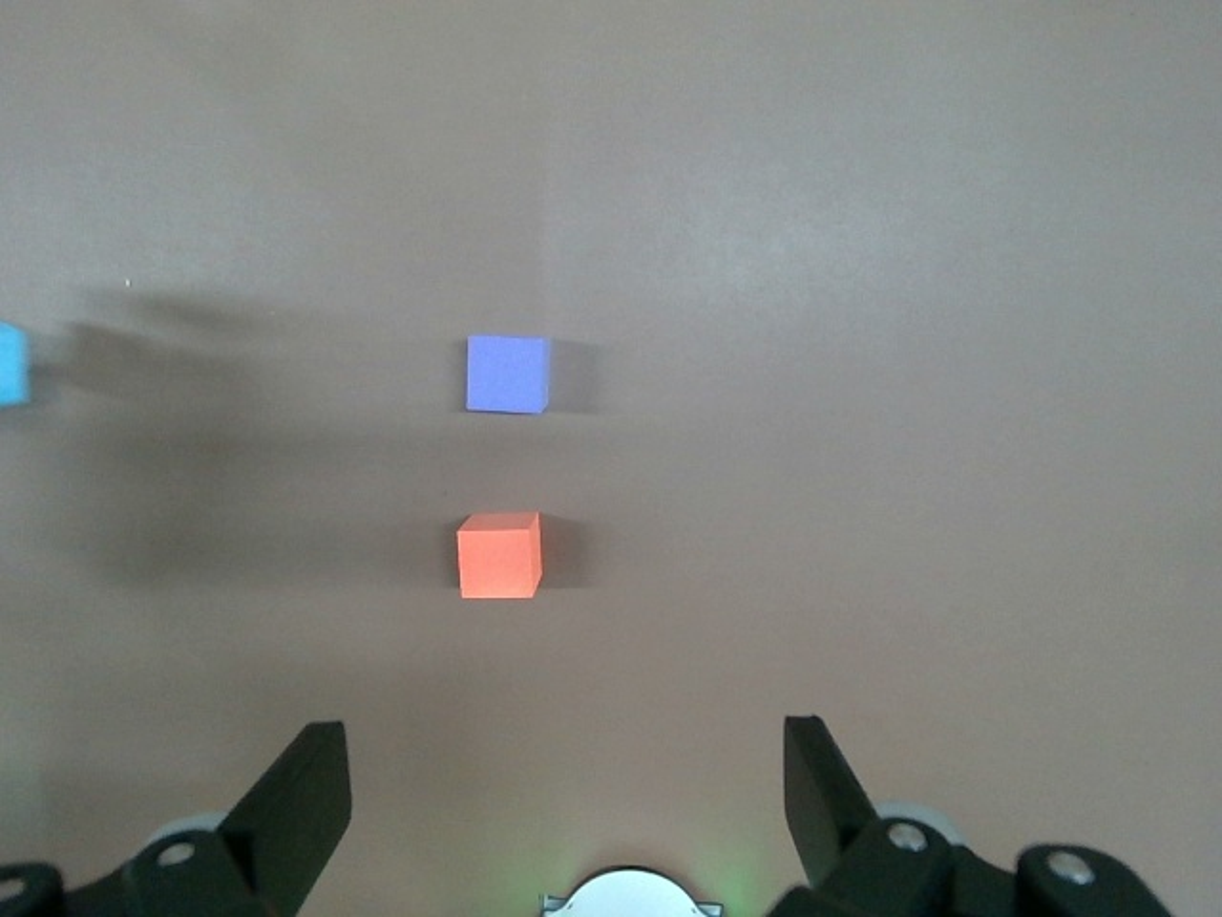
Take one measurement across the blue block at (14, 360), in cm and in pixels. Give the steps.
True size ~ 6.7 cm
Opposite edges: (14, 327), (14, 404)
Size in the image = 404 - 327 = 77 px
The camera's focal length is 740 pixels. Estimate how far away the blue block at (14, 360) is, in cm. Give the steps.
Depth = focal length * true size / size in the image = 740 * 6.7 / 77 = 64.4 cm
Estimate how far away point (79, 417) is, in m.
0.67
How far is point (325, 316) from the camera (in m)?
0.65
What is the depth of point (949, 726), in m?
0.70
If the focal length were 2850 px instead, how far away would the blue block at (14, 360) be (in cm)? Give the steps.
Depth = focal length * true size / size in the image = 2850 * 6.7 / 77 = 248.0 cm
